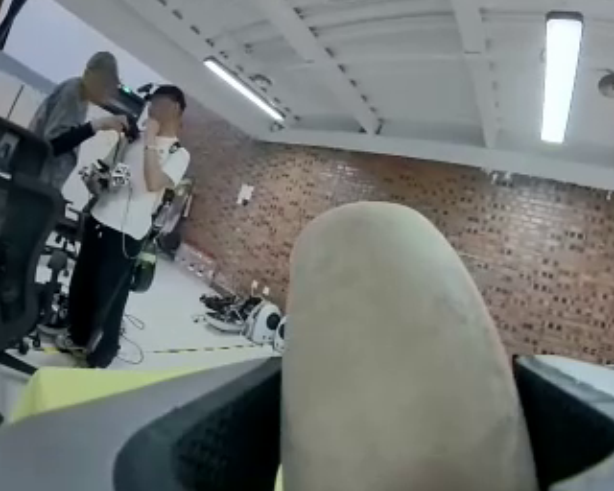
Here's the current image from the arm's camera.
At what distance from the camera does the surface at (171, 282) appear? 13.2 ft.
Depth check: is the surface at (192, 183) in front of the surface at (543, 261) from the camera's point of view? No.
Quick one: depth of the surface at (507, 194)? 7.6 ft.
